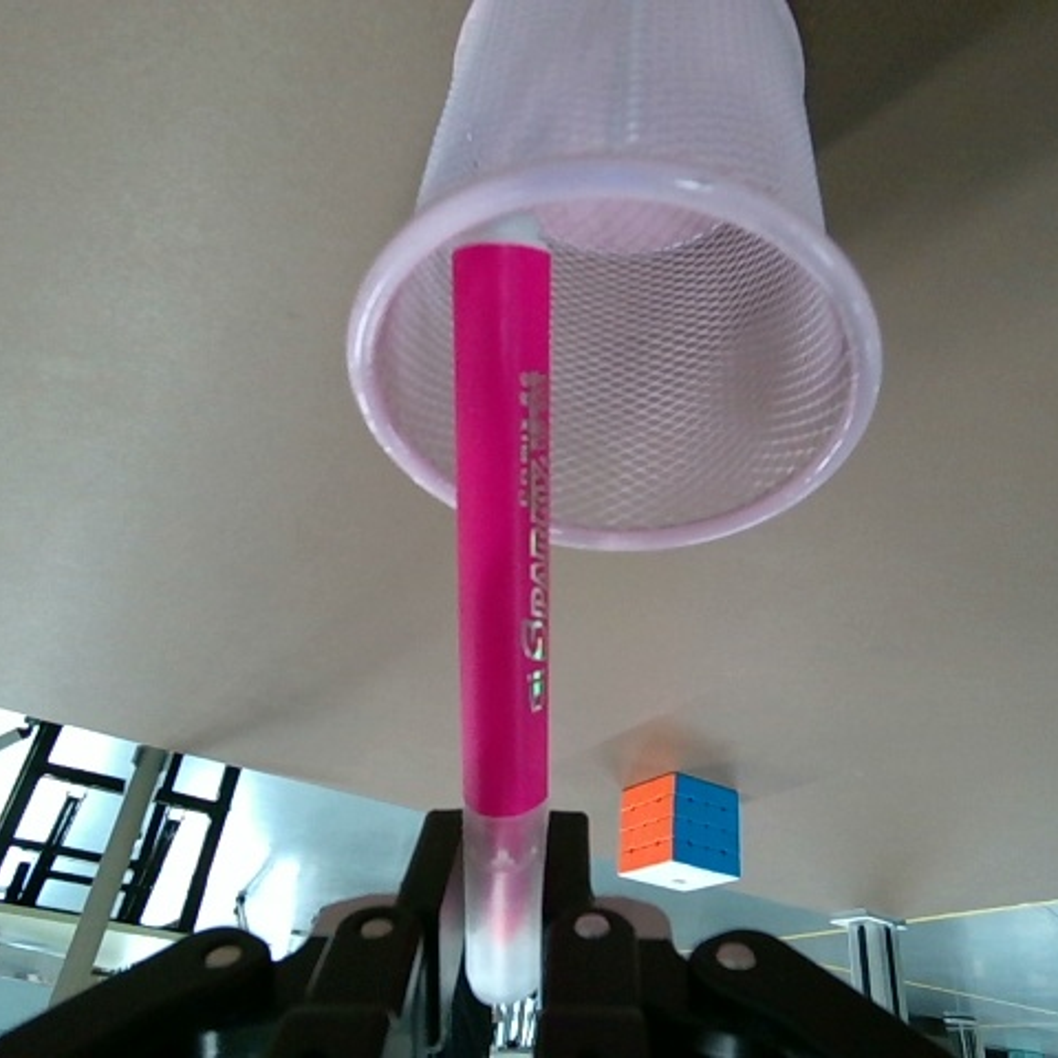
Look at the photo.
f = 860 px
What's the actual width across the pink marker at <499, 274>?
1.3 cm
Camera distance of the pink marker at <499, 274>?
11.7 cm
